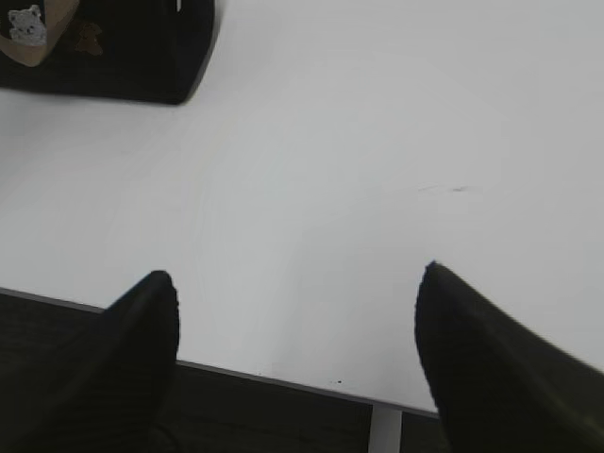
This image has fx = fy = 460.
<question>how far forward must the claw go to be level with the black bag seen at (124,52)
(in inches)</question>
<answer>13.4 inches</answer>
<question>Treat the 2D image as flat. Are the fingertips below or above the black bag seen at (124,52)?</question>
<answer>below</answer>
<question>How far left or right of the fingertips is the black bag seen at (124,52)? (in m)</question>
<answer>0.149 meters to the left</answer>
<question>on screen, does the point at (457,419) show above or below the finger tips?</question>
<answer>below</answer>
